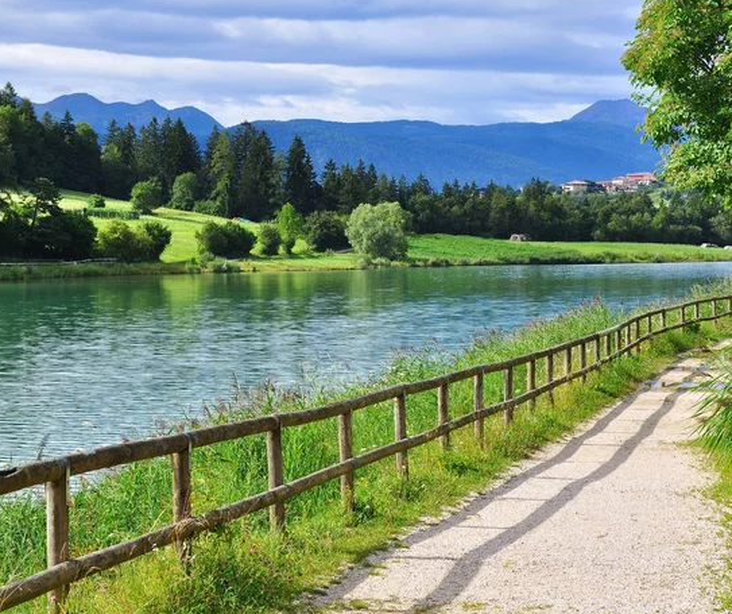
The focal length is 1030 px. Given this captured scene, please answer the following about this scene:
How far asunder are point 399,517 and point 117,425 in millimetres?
15010

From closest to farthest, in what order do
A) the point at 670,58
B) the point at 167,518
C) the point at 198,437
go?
the point at 198,437 < the point at 167,518 < the point at 670,58

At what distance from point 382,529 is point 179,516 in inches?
112

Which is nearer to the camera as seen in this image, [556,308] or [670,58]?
[670,58]

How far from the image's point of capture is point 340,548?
29.1 feet

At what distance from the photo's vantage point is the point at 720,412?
13182 mm

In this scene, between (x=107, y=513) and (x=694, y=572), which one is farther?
(x=107, y=513)

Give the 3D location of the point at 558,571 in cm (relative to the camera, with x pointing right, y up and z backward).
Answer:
(153, -210, -821)

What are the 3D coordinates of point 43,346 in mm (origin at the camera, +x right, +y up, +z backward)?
(-14000, -1699, -44824)

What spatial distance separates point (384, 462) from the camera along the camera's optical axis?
12.6 m

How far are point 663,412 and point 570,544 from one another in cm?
933

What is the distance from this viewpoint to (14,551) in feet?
35.7

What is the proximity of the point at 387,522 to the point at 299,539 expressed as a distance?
4.34 feet

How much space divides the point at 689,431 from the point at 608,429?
124 centimetres

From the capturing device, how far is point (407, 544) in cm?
914

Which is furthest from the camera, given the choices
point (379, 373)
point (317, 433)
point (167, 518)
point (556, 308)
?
point (556, 308)

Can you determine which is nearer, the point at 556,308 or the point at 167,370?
the point at 167,370

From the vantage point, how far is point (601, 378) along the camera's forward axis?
20808 mm

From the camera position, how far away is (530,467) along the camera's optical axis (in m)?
13.2

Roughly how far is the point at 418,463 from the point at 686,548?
13.5 ft

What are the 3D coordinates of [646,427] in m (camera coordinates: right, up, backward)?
(4.41, -1.89, -16.24)

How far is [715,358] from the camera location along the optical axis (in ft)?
46.8

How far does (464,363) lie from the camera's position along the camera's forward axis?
74.9 feet
